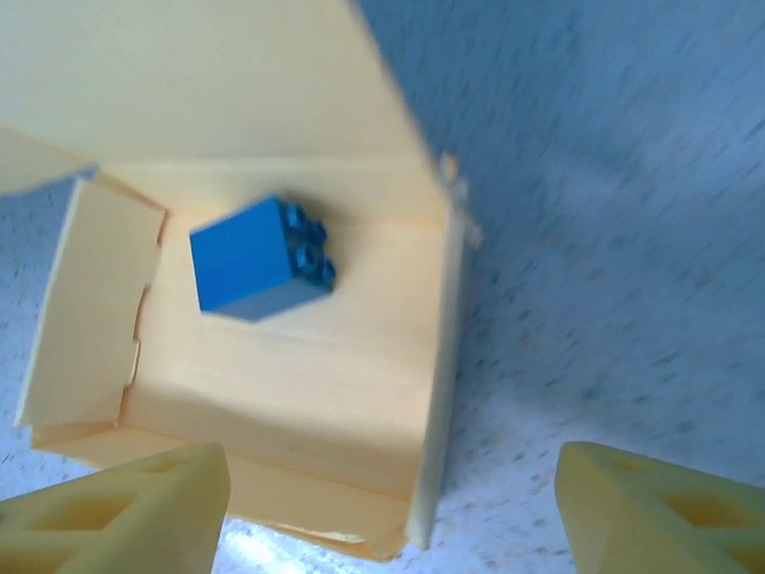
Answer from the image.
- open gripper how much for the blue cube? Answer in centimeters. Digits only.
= 5.1
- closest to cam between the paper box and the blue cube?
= paper box
